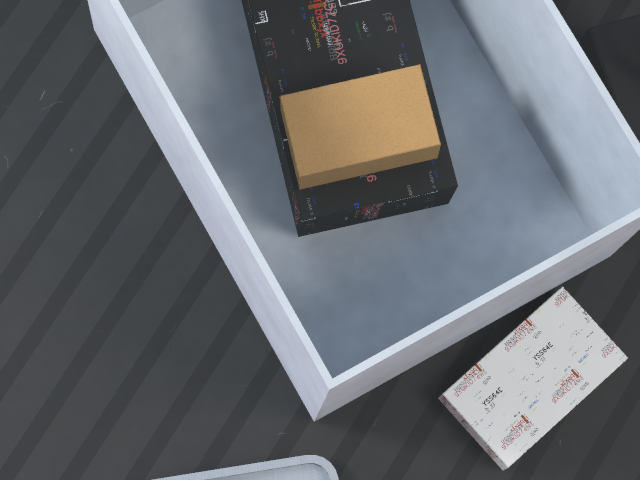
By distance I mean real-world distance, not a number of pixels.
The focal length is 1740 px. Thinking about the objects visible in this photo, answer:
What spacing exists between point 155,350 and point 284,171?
19.0 centimetres

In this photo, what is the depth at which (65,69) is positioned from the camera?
154.0 cm

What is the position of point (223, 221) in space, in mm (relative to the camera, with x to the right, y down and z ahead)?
(-76, -14, 1361)

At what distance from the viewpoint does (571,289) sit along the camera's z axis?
1.523m

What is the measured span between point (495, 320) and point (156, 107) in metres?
0.355

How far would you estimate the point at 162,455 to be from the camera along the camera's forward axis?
1474mm

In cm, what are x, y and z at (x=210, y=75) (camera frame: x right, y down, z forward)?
(-9.7, -14.6, 154.3)

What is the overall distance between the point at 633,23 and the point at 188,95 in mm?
393

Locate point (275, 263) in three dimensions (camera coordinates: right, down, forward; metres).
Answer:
(-0.039, 0.020, 1.511)

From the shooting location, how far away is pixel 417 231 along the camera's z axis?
152.4 cm

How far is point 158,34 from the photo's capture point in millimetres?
1548

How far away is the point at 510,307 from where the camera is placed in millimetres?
1466

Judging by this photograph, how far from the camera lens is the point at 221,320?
1.501 meters

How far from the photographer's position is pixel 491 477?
1485 mm

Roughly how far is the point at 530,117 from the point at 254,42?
251 millimetres

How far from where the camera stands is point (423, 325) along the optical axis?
150.6 cm

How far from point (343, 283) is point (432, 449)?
162 millimetres

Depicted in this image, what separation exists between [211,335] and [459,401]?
0.220 m
